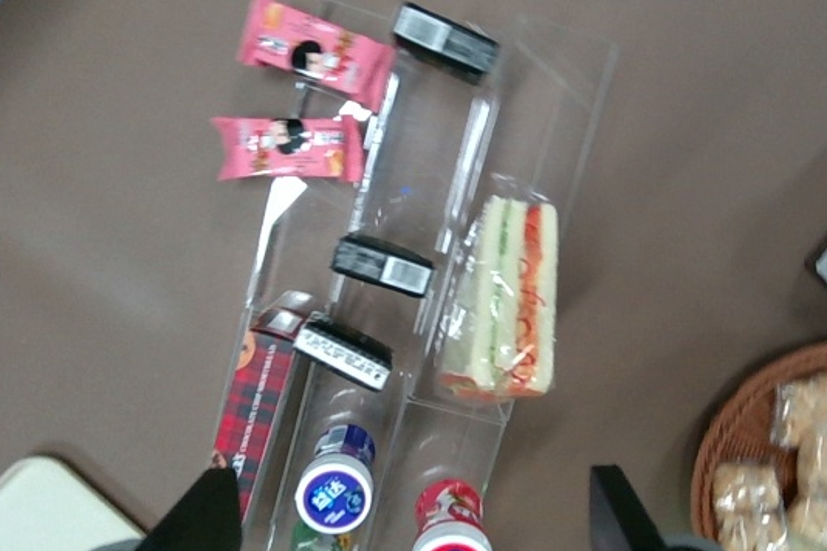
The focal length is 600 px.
- How far must the fingertips go to be at the sandwich at (505, 299)? No need to be exact.
- Something like 22 centimetres.
